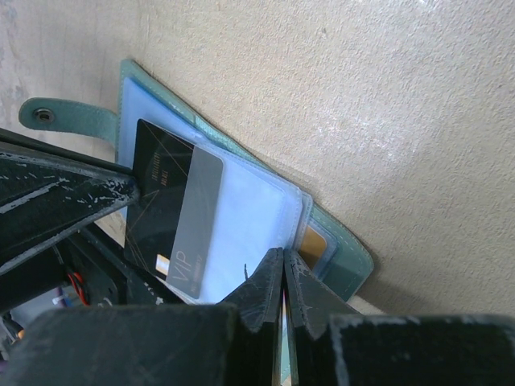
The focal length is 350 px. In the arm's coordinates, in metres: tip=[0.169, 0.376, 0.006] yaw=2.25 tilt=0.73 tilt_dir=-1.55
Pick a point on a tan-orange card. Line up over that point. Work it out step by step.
Tan-orange card: at (314, 240)
Where the gripper would land: (297, 251)
Gap right in the image ~ 0.012 m
Gap up in the image ~ 0.011 m
Image right, in the arm's axes = (cos(yaw), sin(yaw)) = (cos(2.25), sin(2.25)) = (-0.628, 0.778)
Image up, in the arm's axes = (-sin(yaw), cos(yaw)) = (-0.778, -0.628)
Move = gap right * image right + gap up * image up = 0.012 * (-0.628, 0.778) + 0.011 * (-0.778, -0.628) = (-0.016, 0.002) m
New position = tip + move = (0.169, 0.376) + (-0.016, 0.002) = (0.153, 0.378) m
Length of the move = sqrt((-0.016)**2 + 0.002**2) = 0.016 m
Lined up already (within 0.02 m)? 0.016 < 0.02, so yes
